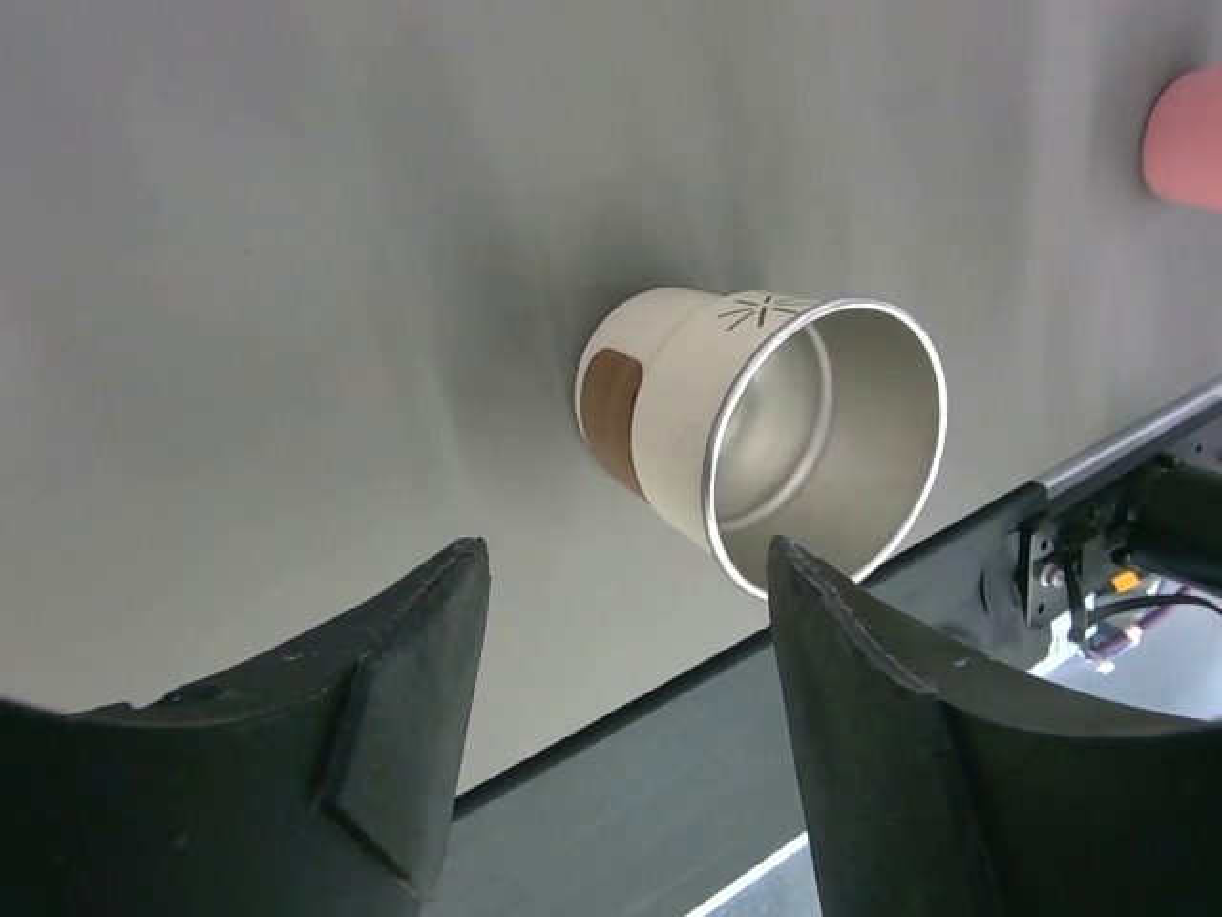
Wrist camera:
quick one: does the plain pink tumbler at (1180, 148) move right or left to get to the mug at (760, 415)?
Left
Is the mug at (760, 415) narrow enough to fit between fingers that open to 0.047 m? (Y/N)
N
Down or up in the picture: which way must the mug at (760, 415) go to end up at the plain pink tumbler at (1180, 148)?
Up
